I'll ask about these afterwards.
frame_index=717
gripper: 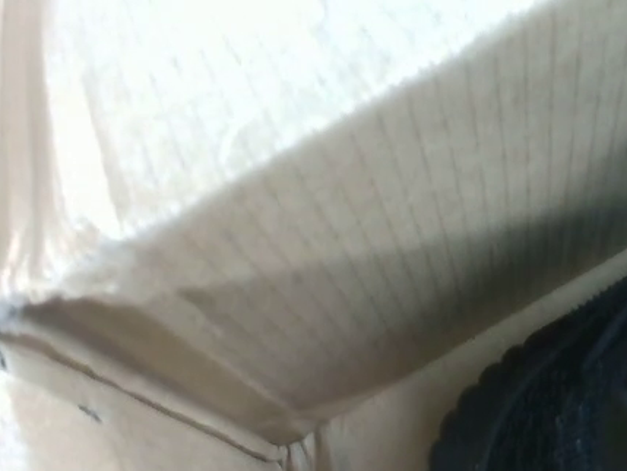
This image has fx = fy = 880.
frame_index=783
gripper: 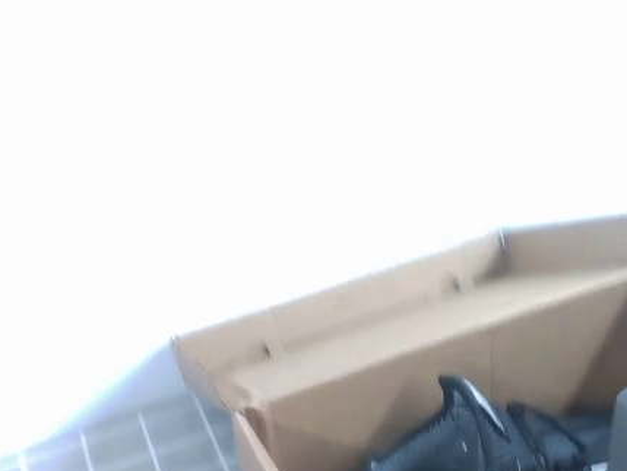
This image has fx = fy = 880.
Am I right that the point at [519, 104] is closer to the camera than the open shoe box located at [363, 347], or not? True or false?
false

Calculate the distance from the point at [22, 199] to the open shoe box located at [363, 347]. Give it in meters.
0.262 meters

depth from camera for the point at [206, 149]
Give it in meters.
0.674 meters

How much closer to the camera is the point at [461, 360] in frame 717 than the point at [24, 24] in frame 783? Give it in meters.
0.367 meters

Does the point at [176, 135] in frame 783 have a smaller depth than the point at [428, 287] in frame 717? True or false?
false

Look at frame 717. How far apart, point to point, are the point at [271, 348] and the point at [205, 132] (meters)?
0.055 meters

